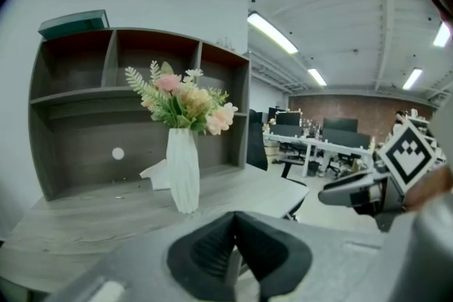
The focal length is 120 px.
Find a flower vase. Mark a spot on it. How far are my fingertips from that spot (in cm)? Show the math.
Where the fingertips would meet: pixel (238, 207), depth ~ 11.0 cm
Flower vase: pixel (182, 179), depth ~ 24.4 cm
Forward = object depth - fingertip depth = 24.4 - 11.0 = 13.4 cm
Right of the fingertips ~ -11.2 cm
Down from the fingertips ~ 0.3 cm
Distance = sqrt(forward**2 + right**2 + down**2) = sqrt(13.4**2 + (-11.2)**2 + 0.3**2) = 17.5 cm
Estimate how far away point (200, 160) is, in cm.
58.7
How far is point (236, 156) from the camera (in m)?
0.645
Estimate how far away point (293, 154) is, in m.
3.885
